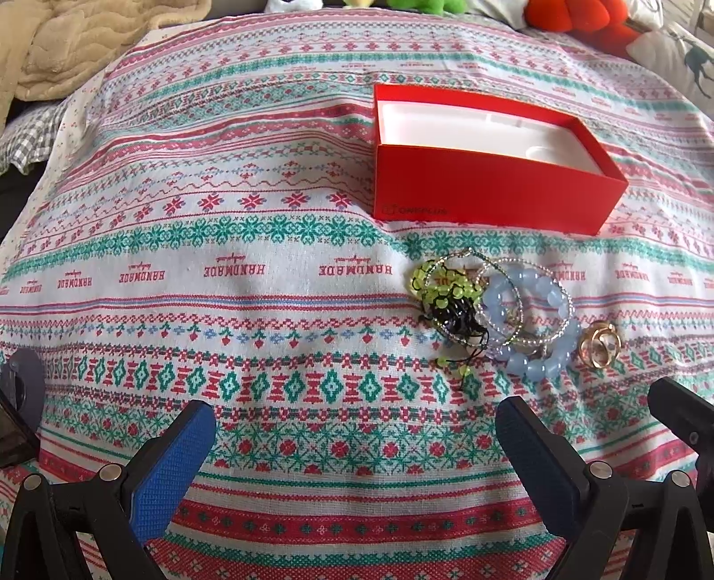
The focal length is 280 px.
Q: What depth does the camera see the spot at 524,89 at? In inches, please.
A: 12.3 inches.
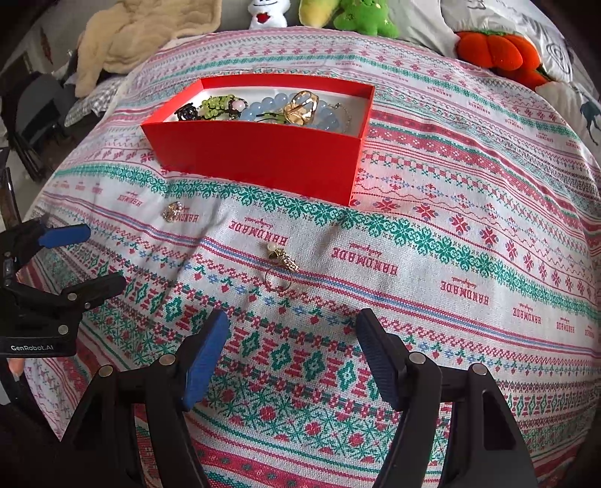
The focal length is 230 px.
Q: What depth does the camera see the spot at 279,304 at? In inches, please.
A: 5.1 inches.
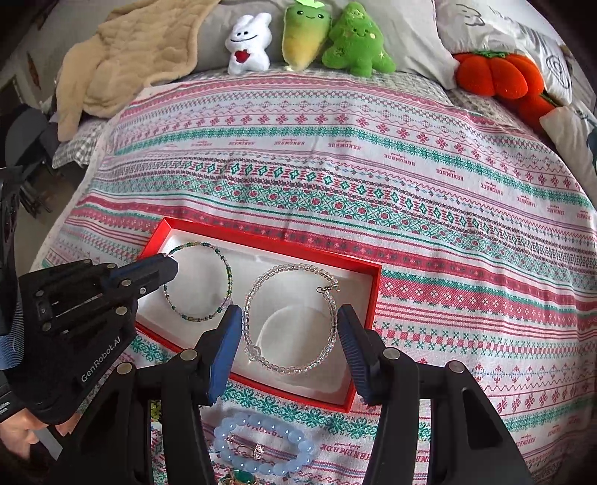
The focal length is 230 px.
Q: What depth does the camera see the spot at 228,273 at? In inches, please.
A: 6.6 inches.
